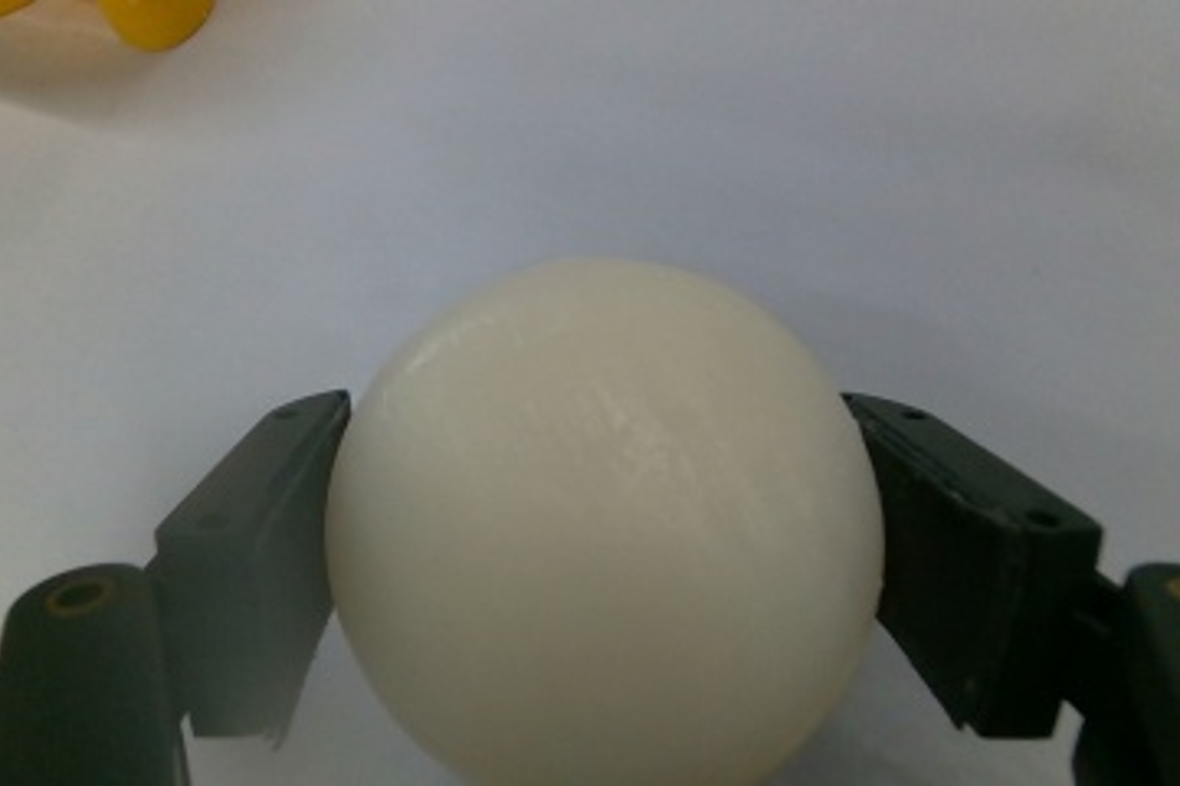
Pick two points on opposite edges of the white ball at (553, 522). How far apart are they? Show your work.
Physical size ≈ 5.9 cm
Endpoints: (329, 522), (880, 522)
Size in pixels = 880 − 329 = 551 px
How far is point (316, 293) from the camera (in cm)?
15.8
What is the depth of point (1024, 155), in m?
0.146
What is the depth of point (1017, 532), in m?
0.064
